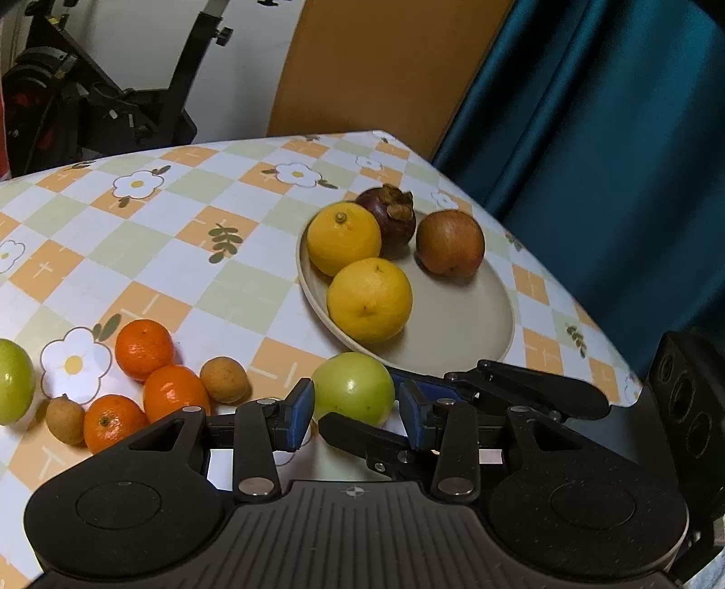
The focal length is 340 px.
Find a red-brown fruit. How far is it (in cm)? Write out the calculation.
Pixel: (451, 242)
Endpoints: (416, 235), (484, 254)
Apparent size = √((484 - 416)² + (254 - 235)²) = 71 px
True size ≈ 6.0 cm
Depth = focal length · true size / apparent size = 340 · 6.0 / 71 = 28.7 cm
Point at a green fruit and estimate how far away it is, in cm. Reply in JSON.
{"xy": [354, 392], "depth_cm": 14.9}
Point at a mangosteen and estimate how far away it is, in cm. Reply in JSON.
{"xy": [390, 217], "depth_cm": 25.1}
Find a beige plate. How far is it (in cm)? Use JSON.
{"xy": [453, 326], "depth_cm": 26.2}
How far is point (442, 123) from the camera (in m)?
0.529
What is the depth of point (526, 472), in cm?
6.0
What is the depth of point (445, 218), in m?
0.267
